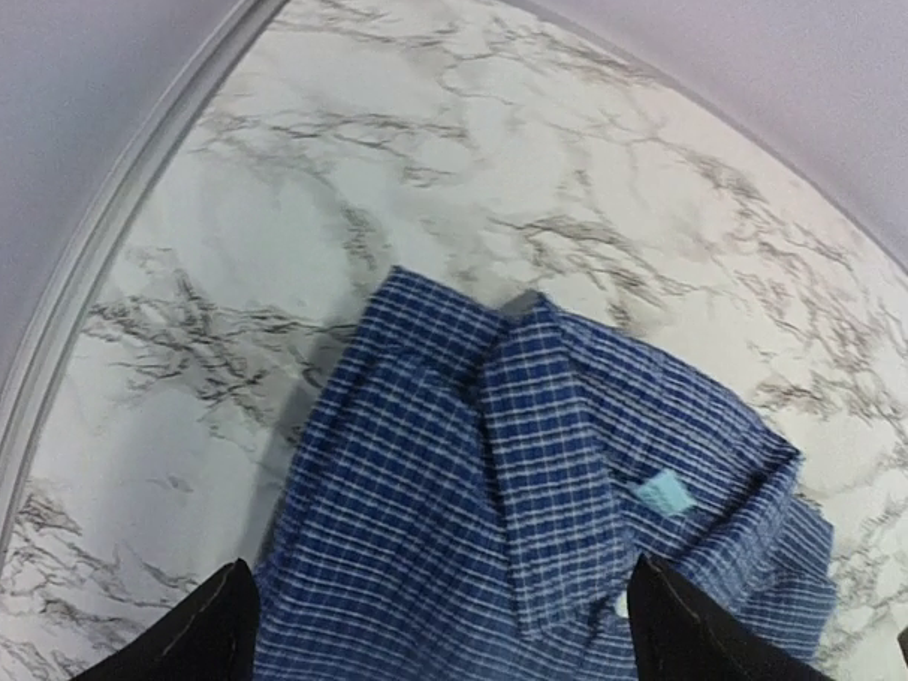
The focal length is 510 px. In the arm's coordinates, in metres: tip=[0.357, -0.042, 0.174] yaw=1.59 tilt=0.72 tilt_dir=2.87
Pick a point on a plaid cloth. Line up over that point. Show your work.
Plaid cloth: at (464, 527)
Going straight down, the gripper lands at: (393, 540)
Gap right in the image ≈ 0.024 m
Gap up in the image ≈ 0.004 m
Image right, in the arm's axes = (cos(yaw), sin(yaw)) = (cos(1.59), sin(1.59)) = (-0.019, 1.000)
Image up, in the arm's axes = (-sin(yaw), cos(yaw)) = (-1.000, -0.019)
Move = gap right × image right + gap up × image up = 0.024 × (-0.019, 1.000) + 0.004 × (-1.000, -0.019) = (-0.004, 0.024) m
Target = tip + move = (0.357, -0.042) + (-0.004, 0.024) = (0.353, -0.018) m
Length of the move = √((-0.004)² + 0.024²) = 0.024 m
Lined up already (within 0.02 m)? 0.024 ≥ 0.02, so no
